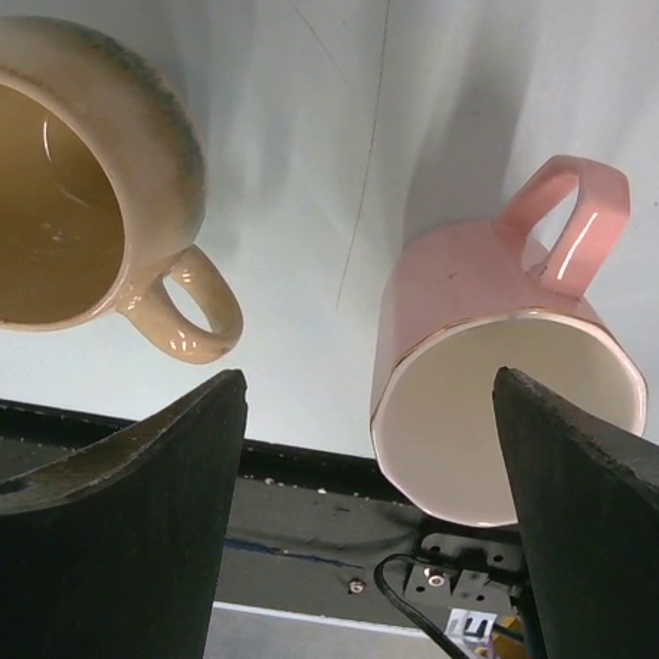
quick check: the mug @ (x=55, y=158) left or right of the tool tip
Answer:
left
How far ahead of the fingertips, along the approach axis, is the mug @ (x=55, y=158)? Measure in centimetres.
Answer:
12
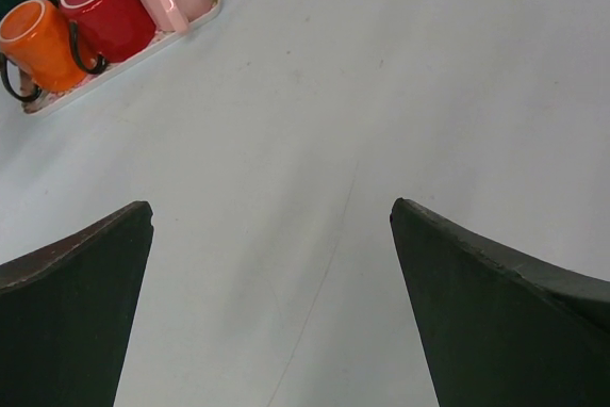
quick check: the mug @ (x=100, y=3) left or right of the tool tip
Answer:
left
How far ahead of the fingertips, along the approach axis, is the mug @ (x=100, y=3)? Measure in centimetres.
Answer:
36
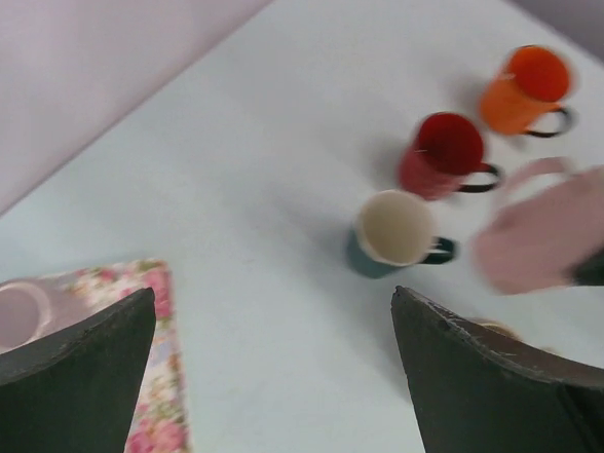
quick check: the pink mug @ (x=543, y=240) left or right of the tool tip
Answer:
right
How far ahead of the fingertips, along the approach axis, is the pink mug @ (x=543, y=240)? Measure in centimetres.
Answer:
12
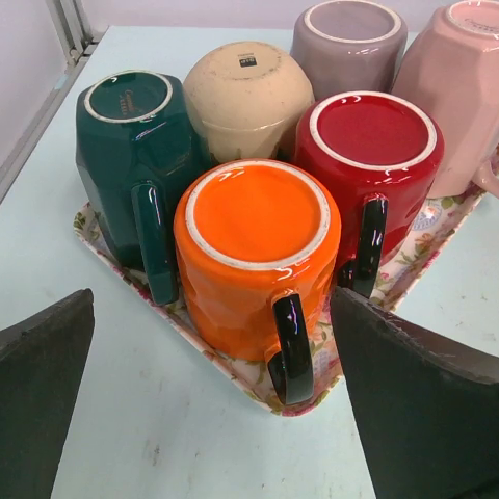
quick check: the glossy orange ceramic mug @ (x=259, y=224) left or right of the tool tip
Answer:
right
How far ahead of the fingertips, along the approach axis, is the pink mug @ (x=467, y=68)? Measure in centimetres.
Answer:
16
